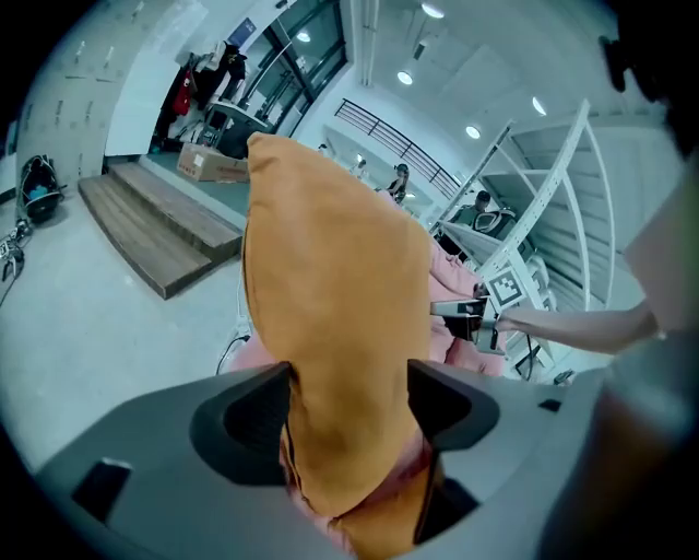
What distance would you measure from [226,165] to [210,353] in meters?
1.754

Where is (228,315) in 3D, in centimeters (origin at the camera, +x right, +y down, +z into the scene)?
(-62.2, 17.5, 72.4)

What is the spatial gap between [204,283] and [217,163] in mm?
1265

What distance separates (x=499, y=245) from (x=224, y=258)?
4.725ft

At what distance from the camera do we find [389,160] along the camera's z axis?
4629 mm

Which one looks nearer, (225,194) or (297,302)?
(297,302)

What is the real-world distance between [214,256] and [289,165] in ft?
3.539

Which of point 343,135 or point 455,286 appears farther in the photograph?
point 343,135

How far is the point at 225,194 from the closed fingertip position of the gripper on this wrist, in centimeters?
177.5

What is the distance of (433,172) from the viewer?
4650 mm

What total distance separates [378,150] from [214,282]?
19.407ft

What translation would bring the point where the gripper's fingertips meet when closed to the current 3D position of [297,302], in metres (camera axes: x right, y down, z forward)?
(-0.037, -0.042, -0.023)

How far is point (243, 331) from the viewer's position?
2.296 ft

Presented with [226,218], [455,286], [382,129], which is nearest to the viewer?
[455,286]

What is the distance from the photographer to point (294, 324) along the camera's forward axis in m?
0.086

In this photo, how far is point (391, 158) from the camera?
459.3 cm

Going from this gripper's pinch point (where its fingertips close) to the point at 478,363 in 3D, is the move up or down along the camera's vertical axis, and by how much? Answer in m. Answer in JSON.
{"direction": "down", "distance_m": 0.195}

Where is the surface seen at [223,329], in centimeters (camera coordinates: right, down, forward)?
(-60.2, 23.0, 65.3)

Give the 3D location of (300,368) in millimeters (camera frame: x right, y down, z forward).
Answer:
(-27, 48, 83)

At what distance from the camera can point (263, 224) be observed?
8.8 cm

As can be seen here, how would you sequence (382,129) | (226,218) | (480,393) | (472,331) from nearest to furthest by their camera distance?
(480,393), (472,331), (226,218), (382,129)

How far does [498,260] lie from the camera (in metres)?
0.445

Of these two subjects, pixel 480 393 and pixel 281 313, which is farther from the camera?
pixel 281 313

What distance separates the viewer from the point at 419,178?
480.4cm

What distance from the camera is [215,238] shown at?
840mm

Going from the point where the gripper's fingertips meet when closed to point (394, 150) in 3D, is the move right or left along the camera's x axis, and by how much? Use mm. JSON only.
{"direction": "right", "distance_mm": 1459}

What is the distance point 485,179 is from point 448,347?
1.032 m
